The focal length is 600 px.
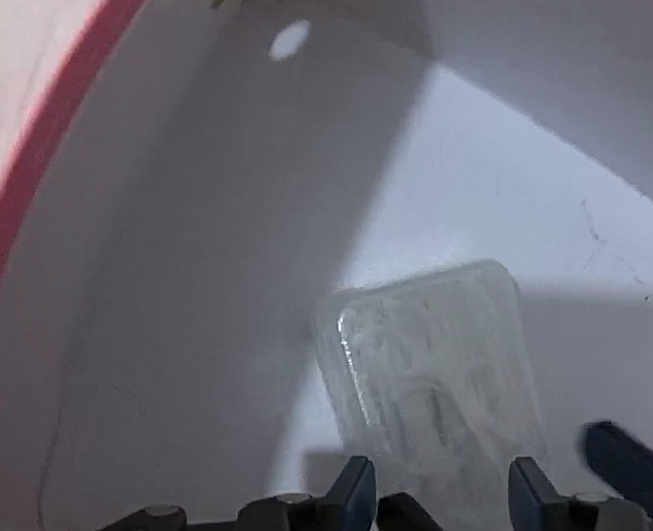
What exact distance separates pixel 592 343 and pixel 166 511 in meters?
0.183

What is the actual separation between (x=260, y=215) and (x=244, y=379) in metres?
0.052

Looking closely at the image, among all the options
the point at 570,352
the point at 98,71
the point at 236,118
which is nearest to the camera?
the point at 98,71

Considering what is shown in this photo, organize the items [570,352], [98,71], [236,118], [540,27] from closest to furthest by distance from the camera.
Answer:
[98,71], [540,27], [236,118], [570,352]

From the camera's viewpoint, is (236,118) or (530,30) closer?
(530,30)

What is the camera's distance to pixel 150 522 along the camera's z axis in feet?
0.301

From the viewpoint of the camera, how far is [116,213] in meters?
0.160

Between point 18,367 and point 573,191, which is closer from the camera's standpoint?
point 18,367

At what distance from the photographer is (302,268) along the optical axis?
0.193 m

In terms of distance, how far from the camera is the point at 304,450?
185mm

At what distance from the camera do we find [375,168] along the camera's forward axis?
0.204 meters

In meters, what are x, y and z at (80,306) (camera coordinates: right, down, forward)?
(-0.069, 0.010, 0.158)

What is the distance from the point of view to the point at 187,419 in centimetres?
17.7

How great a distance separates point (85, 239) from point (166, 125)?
0.055 meters

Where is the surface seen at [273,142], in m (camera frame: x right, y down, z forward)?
(-0.018, -0.041, 0.195)

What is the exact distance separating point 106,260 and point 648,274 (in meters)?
0.212

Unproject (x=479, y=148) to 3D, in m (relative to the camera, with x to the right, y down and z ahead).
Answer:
(0.055, -0.044, 0.215)

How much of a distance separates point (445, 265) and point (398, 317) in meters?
0.027

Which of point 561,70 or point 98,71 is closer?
point 98,71

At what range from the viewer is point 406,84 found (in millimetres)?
209

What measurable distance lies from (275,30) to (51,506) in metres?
0.170

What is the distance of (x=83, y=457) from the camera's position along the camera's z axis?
16.6cm

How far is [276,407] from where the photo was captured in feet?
0.606
